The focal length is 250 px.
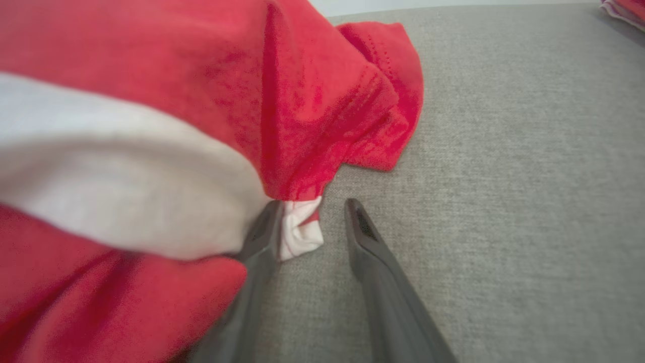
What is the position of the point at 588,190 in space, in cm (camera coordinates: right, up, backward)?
(8.8, 0.3, -7.8)

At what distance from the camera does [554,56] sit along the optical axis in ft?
0.375

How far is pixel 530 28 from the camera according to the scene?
13.0cm

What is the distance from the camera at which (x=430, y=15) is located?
159mm

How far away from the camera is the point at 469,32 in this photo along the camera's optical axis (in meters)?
0.139

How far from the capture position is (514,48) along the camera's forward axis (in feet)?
0.405

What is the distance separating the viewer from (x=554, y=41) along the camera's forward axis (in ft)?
0.395

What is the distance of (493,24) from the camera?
139mm

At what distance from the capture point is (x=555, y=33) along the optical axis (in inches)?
4.87

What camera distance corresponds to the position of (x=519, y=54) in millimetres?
120
